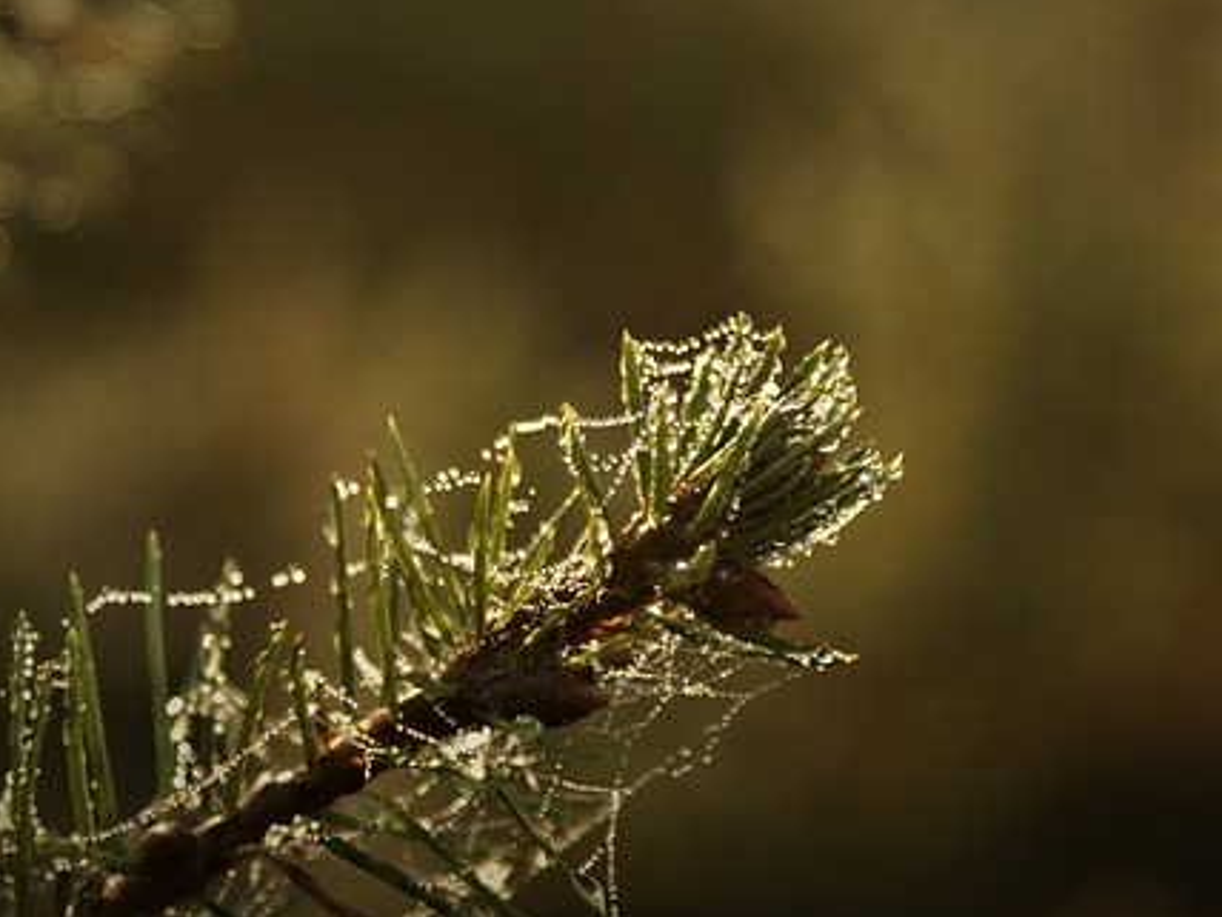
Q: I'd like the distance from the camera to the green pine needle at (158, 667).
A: about 17.1 cm
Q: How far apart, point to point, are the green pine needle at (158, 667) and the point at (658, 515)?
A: about 3.4 cm
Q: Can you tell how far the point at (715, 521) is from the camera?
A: about 16.7 cm
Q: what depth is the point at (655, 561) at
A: about 16.6 cm
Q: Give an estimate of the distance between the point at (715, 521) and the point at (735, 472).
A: about 0.5 cm
